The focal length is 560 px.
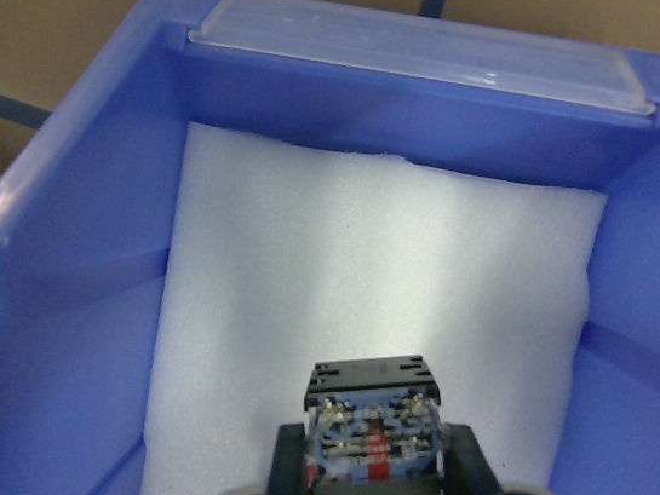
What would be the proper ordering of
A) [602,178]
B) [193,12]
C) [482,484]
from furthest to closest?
[602,178] → [193,12] → [482,484]

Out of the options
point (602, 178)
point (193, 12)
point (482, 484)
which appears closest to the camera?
point (482, 484)

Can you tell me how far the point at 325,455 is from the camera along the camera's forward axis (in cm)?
14.1

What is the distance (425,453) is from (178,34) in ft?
0.501

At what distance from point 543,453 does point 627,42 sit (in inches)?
7.25

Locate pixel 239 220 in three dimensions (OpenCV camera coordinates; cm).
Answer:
(-3.7, -1.1, 23.2)

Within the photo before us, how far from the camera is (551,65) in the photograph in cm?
19.5

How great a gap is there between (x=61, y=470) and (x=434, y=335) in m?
0.143

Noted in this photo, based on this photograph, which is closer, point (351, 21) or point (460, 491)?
point (460, 491)

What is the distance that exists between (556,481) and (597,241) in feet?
0.329

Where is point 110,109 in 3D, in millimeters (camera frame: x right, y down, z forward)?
(-64, -40, 164)

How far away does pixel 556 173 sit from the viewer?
0.225 metres

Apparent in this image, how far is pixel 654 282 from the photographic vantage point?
0.626 feet

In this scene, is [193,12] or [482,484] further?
[193,12]

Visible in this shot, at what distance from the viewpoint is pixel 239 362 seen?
236mm

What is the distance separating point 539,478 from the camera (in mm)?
235

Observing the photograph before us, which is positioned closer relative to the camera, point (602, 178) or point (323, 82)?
point (323, 82)

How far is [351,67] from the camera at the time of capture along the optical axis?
0.191 metres

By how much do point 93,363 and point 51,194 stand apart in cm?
6.5

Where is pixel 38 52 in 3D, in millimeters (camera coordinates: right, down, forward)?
(-136, -91, 263)

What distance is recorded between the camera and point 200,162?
0.754 ft

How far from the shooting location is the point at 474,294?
231 mm

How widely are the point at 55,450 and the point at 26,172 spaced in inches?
3.26
